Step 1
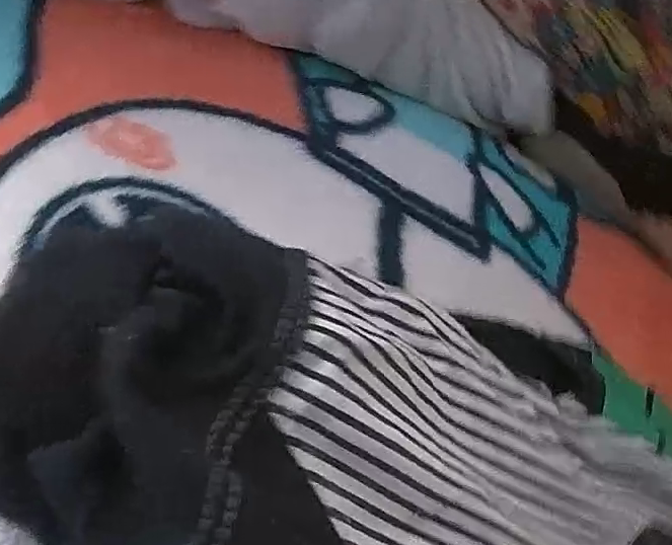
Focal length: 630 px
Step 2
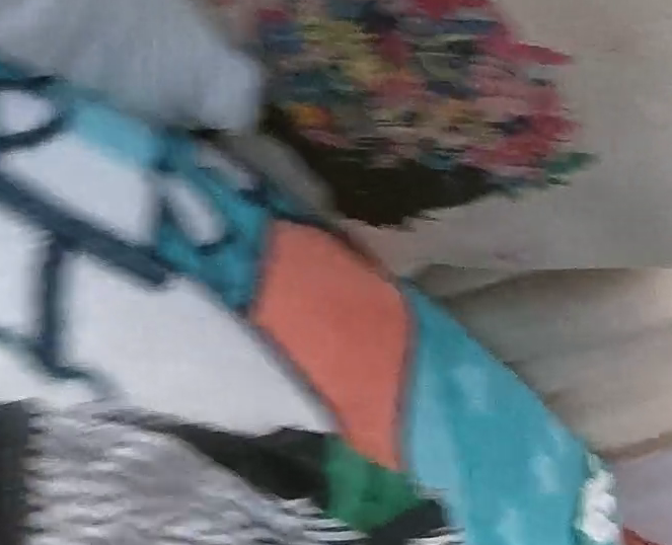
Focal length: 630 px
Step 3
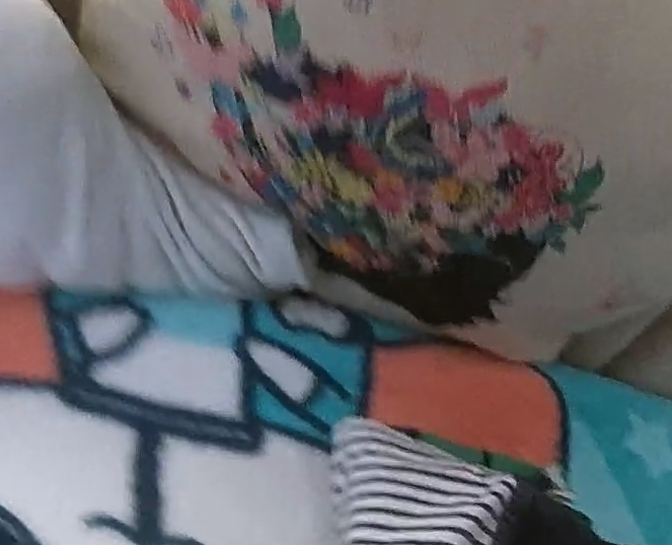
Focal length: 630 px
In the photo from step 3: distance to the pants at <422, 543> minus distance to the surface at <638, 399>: -21 cm.
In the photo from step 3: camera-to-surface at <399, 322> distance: 35 cm.
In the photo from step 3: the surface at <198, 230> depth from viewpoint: 29 cm.
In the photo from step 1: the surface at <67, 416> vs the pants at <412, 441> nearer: The surface at <67, 416>.
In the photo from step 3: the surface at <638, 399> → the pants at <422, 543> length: 29 cm.
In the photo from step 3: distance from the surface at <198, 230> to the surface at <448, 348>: 16 cm.
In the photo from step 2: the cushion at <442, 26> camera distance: 22 cm.
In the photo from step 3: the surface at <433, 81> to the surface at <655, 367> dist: 33 cm.
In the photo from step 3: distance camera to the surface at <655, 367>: 43 cm.
